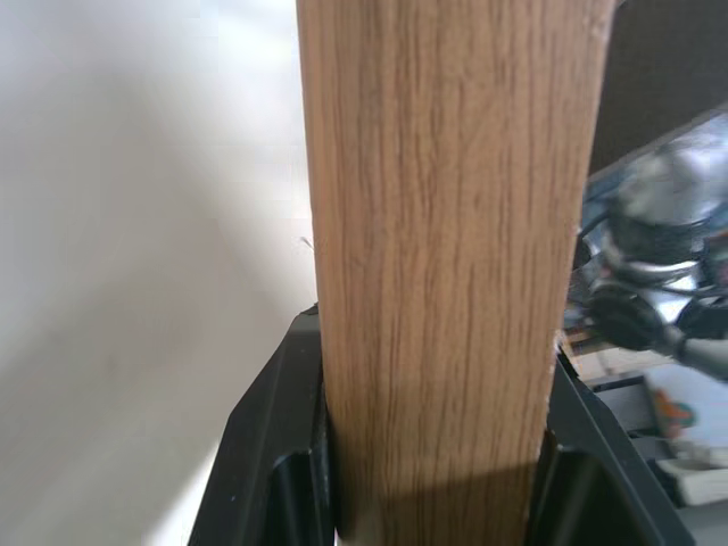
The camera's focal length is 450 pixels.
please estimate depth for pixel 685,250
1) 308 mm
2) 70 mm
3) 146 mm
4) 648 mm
1

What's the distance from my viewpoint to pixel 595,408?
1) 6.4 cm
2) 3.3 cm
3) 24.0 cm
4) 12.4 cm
1

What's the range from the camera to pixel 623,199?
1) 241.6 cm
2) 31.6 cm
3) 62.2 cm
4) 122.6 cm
2

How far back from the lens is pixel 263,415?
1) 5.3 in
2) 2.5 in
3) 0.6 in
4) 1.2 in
2

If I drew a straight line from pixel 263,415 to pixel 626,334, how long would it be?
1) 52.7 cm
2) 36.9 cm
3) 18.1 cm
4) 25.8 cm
2

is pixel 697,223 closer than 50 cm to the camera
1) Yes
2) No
1

